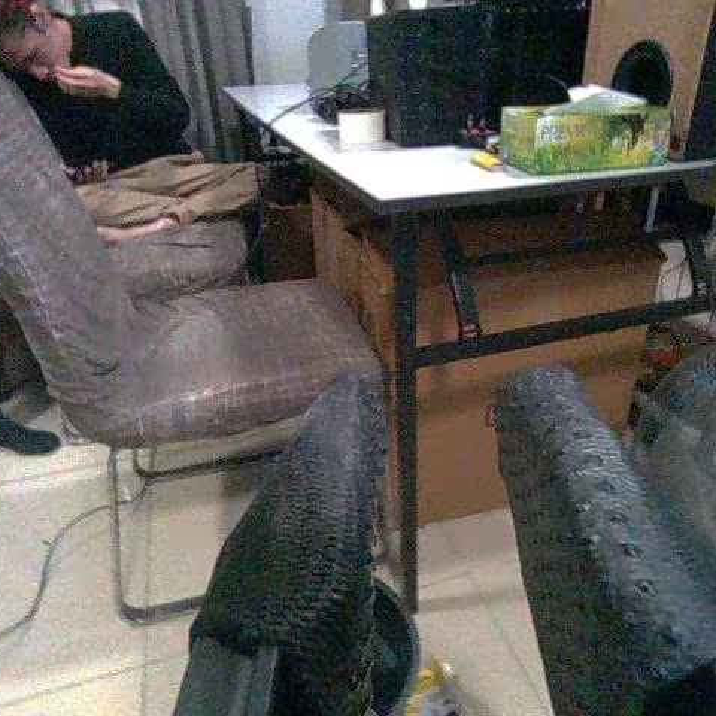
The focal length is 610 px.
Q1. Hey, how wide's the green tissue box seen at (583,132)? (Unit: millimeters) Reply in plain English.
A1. Somewhere near 84 mm.

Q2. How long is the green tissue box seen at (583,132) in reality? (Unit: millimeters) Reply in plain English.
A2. close to 205 mm

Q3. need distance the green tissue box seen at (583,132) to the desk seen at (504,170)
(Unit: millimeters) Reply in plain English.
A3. Estimated: 102 mm.

